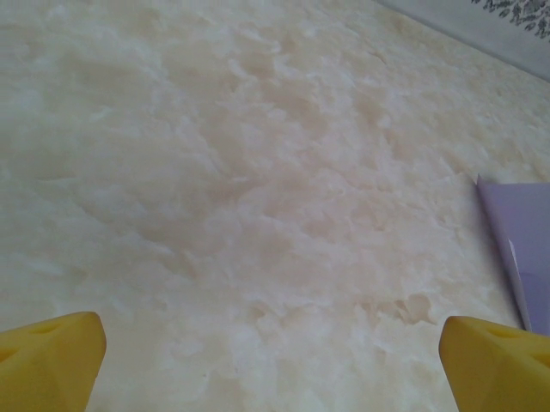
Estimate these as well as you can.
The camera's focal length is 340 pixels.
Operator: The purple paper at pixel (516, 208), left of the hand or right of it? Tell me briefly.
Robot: The purple paper? right.
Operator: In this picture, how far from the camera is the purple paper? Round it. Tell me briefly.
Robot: It's 0.35 metres away.
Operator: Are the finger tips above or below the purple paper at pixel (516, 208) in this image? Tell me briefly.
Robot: In the image, the finger tips are below the purple paper at pixel (516, 208).
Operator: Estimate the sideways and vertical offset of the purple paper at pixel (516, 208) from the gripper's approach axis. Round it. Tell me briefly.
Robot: Move 0.26 metres right and 0.08 metres down.
